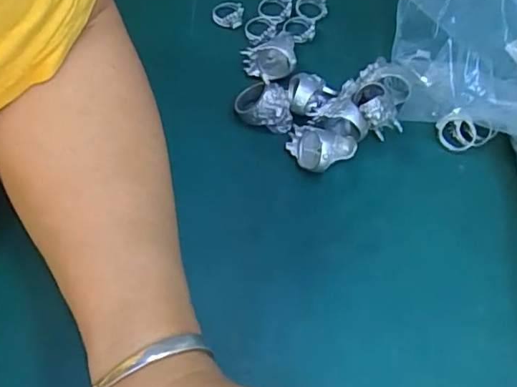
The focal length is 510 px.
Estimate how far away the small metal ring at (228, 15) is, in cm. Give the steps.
Endpoints: (211, 15), (243, 15)
Actual span ≈ 2.3 cm
Span in the image = 243 - 211 = 32 px
Distance from the camera = focal length · actual span / span in the image = 510 · 2.3 / 32 = 36.7 cm
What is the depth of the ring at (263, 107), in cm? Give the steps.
Endpoints: (233, 107), (290, 107)
Actual span ≈ 3.4 cm
Span in the image = 290 - 233 = 57 px
Distance from the camera = focal length · actual span / span in the image = 510 · 3.4 / 57 = 30.4 cm
